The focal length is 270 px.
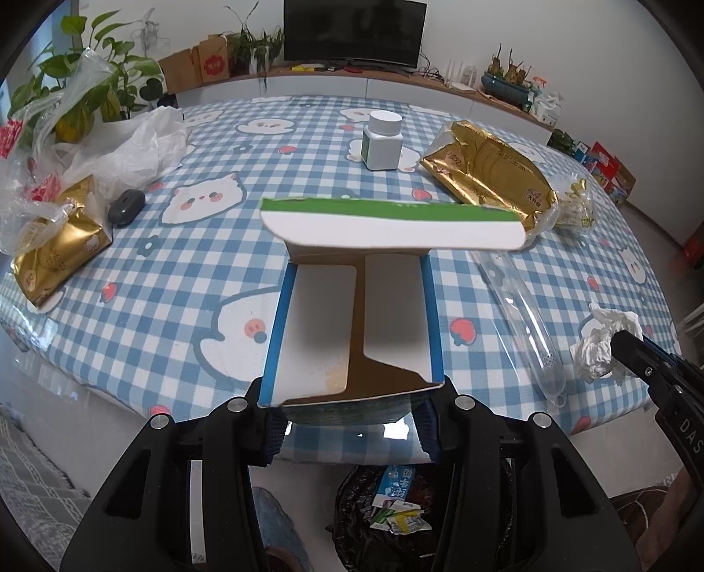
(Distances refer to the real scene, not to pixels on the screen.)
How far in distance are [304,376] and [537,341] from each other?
8.73 inches

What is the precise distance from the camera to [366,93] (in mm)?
1136

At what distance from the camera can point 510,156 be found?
0.801ft

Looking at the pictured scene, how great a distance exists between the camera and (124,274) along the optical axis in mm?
203

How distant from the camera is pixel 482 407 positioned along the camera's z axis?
0.235 feet

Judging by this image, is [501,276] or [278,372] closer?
[278,372]

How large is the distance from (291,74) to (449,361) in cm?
149.1

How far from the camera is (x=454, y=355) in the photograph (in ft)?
0.61

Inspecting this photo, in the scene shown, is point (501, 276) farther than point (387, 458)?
Yes

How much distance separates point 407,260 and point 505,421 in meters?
0.06

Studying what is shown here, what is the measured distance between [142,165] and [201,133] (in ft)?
0.55

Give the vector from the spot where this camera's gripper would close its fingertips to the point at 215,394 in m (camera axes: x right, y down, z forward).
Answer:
(-0.091, 0.036, 0.028)

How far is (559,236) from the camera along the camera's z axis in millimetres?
280

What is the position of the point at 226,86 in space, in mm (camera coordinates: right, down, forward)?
(-679, -1119, 1064)

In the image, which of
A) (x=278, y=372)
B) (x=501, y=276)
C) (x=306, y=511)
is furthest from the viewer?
(x=306, y=511)

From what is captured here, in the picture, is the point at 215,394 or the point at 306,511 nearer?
the point at 215,394

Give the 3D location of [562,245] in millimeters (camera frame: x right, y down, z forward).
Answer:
(278, -57, 271)

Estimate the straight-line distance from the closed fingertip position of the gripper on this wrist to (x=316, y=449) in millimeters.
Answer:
70

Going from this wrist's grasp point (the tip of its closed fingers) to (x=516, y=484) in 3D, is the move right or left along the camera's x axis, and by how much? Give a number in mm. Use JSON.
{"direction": "right", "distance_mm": 50}

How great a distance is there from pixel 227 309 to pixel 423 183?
0.26 m

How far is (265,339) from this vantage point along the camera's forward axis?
184 millimetres

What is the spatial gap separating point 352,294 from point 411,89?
1479 millimetres

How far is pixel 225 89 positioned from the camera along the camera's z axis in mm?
1084

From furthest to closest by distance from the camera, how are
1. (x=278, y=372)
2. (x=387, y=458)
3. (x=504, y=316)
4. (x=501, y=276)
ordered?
(x=501, y=276), (x=504, y=316), (x=387, y=458), (x=278, y=372)

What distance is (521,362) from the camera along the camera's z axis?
0.18 m

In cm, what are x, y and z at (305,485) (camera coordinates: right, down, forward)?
(-9.8, 43.3, 47.6)

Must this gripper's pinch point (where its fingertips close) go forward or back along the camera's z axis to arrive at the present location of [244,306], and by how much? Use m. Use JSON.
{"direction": "forward", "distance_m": 0.066}
